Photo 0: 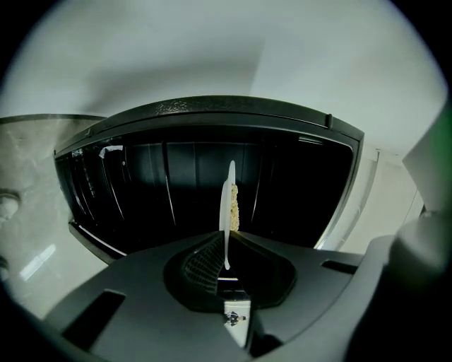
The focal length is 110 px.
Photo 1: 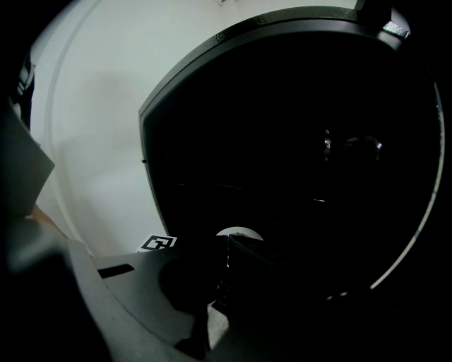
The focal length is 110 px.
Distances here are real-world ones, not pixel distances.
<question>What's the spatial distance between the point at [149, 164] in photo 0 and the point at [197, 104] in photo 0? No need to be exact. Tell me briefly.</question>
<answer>roughly 48 centimetres</answer>
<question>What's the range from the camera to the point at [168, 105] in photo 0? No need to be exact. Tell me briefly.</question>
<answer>11 centimetres or so.</answer>
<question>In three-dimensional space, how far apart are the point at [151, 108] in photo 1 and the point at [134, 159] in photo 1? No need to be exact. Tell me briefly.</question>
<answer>Somewhere around 29 centimetres.</answer>
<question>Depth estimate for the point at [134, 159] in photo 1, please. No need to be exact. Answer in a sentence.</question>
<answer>I'd say 31 centimetres.</answer>
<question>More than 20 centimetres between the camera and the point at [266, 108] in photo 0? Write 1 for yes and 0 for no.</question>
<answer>0</answer>
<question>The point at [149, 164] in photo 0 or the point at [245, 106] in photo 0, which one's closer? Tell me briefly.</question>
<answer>Looks like the point at [245, 106] in photo 0.</answer>
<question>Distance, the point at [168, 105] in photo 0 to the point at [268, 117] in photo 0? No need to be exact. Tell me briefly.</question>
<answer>Estimated: 12 centimetres.</answer>
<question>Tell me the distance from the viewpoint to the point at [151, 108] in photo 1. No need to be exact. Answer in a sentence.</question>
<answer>The point at [151, 108] in photo 1 sits about 12 centimetres away.</answer>
